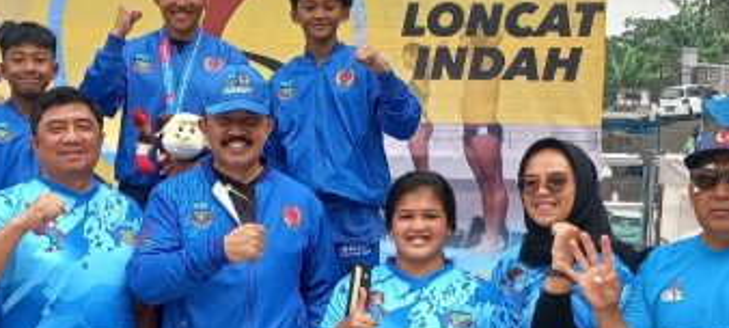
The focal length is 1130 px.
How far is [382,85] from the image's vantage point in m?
3.46

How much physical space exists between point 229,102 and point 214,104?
0.06 metres

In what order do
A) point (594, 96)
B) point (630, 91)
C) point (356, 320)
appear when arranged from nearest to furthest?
point (356, 320), point (594, 96), point (630, 91)

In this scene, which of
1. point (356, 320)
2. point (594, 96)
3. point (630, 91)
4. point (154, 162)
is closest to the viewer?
point (356, 320)

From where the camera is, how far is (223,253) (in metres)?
2.59

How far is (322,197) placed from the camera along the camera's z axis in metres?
3.50

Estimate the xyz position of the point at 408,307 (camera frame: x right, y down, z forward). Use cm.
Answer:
(10, 35, 277)

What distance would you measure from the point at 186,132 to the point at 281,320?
0.56 m

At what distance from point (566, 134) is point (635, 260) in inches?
102

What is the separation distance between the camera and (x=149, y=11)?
5480 millimetres

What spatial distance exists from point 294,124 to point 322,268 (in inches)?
24.5

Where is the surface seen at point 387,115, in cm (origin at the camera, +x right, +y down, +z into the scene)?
(6, -15, 354)

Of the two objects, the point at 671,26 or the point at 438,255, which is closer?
the point at 438,255

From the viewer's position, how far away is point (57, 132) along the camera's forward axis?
2.75 m

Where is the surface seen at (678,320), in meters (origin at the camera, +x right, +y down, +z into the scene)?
(0.71, 0.36, 2.73)

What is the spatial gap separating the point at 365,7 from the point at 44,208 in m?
3.15

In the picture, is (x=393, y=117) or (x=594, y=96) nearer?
(x=393, y=117)

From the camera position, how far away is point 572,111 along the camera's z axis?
5.49 m

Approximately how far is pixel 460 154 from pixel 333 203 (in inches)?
80.9

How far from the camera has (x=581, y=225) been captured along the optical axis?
2.79 m

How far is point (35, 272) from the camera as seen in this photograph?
268cm

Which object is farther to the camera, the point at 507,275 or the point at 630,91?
the point at 630,91

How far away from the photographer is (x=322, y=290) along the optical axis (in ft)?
10.0
